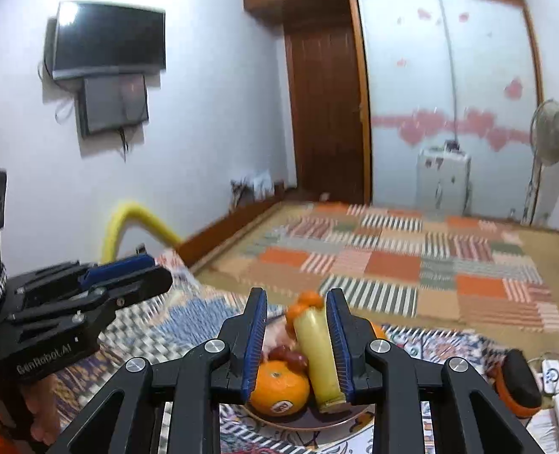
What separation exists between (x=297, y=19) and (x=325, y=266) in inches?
107.25

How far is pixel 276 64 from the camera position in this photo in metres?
2.537

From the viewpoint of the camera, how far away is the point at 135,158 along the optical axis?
1.282 m

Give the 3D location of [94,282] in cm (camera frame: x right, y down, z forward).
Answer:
(-12.5, 3.6, 14.1)

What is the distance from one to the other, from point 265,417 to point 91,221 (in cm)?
128.6

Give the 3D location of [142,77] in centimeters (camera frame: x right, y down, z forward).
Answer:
(-76.4, -82.1, 113.2)

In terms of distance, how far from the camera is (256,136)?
2378 mm

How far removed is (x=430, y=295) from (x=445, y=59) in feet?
6.061

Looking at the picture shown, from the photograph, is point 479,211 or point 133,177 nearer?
point 133,177

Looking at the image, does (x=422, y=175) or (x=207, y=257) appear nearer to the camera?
(x=207, y=257)

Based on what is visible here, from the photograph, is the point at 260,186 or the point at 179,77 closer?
the point at 179,77

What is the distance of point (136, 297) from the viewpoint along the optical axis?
0.130 metres

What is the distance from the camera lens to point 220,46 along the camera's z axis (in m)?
1.728

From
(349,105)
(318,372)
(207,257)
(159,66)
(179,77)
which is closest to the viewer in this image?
(318,372)

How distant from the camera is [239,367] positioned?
0.071 metres

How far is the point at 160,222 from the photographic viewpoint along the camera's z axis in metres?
1.461

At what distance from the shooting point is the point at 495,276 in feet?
2.096

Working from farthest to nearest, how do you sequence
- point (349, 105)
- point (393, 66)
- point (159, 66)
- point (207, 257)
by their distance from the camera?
point (349, 105)
point (393, 66)
point (159, 66)
point (207, 257)

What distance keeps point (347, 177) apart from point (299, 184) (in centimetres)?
60.2

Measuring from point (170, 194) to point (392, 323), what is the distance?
56.89 inches

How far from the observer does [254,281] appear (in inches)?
32.61

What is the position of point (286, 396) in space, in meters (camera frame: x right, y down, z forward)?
(0.005, 0.154, 0.204)

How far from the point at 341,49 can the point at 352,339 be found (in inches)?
114.48
